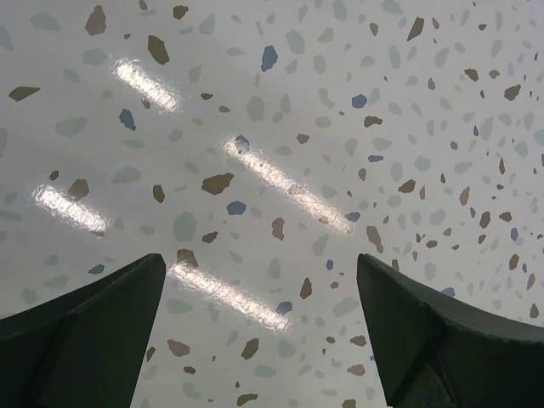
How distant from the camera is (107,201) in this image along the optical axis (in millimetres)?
241

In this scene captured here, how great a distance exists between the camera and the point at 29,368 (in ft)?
0.217

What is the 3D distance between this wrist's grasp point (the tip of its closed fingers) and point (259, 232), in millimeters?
131

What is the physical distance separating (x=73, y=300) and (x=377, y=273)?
9.7 centimetres

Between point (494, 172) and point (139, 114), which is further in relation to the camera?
point (494, 172)

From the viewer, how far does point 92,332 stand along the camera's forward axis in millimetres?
89

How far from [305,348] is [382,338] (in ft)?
0.687

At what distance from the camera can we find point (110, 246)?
24.5 centimetres

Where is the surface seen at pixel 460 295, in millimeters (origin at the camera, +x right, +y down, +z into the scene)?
(199, 96, 357)

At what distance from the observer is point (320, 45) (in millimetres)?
278

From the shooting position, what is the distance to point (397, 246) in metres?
0.324

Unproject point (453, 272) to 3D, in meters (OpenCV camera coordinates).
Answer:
(0.187, 0.070, 0.350)

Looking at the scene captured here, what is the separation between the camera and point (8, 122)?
21.8cm

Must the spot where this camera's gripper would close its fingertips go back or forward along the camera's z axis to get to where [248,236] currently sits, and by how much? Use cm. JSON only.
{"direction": "forward", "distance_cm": 12.8}

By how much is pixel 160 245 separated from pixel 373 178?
0.641ft

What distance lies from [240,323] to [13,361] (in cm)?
23.2

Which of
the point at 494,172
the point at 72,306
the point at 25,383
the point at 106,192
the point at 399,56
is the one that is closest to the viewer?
the point at 25,383

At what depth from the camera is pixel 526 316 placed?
39.3cm

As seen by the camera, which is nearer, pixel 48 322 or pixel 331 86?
pixel 48 322

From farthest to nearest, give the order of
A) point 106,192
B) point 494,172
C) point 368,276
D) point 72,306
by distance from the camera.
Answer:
point 494,172 → point 106,192 → point 368,276 → point 72,306

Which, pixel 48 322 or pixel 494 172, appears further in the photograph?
pixel 494 172

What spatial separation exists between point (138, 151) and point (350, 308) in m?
0.232

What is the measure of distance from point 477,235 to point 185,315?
0.309m

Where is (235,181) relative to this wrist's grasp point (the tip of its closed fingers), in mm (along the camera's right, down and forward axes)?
(-26, -45, 120)

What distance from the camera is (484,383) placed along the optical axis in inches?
2.36

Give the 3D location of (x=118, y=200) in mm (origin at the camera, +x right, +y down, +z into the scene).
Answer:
(-117, -5, 243)

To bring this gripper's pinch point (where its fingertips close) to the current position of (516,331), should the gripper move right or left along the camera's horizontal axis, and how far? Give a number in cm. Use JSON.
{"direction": "right", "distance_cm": 5.6}
